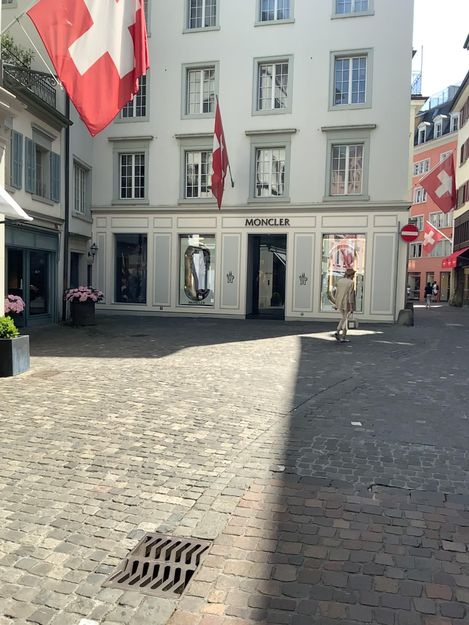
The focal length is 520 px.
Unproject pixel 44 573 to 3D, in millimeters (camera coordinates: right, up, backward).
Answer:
(-894, -1229, -2439)

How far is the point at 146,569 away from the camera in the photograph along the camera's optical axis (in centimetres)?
256

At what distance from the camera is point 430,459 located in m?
3.93

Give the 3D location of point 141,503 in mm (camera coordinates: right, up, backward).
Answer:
(-579, -1188, -3227)

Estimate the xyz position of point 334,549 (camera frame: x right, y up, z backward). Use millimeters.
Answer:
(507, -1220, -2670)

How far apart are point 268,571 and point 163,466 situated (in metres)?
1.49

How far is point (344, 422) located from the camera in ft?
16.2

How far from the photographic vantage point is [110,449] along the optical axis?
13.5ft

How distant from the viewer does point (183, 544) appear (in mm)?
2762

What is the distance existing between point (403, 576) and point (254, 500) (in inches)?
42.2

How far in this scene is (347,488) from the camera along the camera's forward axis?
3.45 metres

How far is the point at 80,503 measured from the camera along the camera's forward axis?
3.18 m

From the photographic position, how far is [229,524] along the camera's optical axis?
296cm

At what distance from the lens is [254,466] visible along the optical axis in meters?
3.84
